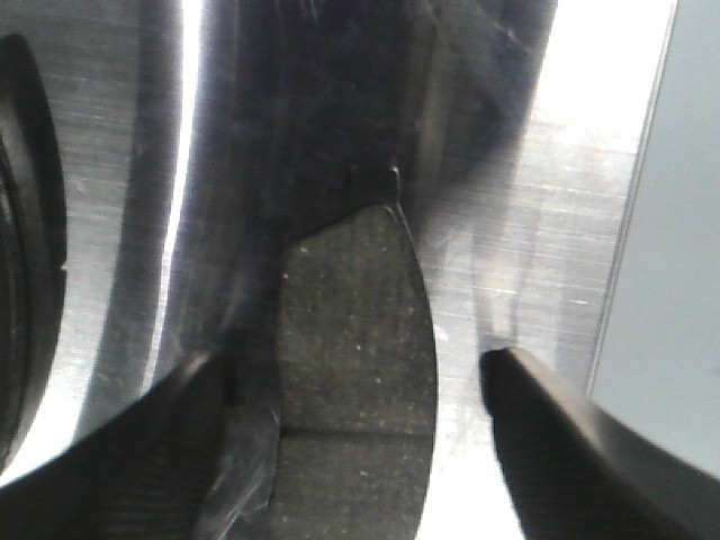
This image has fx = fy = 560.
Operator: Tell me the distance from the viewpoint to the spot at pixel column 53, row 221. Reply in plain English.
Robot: The camera is 12.5 centimetres from the spot at pixel column 53, row 221.
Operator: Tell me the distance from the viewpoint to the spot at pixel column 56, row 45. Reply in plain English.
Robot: The camera is 12.3 centimetres from the spot at pixel column 56, row 45.
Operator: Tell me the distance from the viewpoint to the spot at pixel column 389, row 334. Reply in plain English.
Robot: The camera is 12.0 centimetres from the spot at pixel column 389, row 334.
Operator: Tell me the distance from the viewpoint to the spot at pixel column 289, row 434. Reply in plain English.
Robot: The camera is 12.4 centimetres from the spot at pixel column 289, row 434.
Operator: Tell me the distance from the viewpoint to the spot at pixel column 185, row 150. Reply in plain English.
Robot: The camera is 12.6 centimetres from the spot at pixel column 185, row 150.
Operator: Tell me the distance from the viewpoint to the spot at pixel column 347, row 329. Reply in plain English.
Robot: The camera is 12.1 centimetres from the spot at pixel column 347, row 329.
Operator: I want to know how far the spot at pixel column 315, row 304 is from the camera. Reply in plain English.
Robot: The depth is 12.0 centimetres.
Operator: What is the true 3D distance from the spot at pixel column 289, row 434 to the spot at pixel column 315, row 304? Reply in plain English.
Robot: Estimated: 3.0 centimetres.
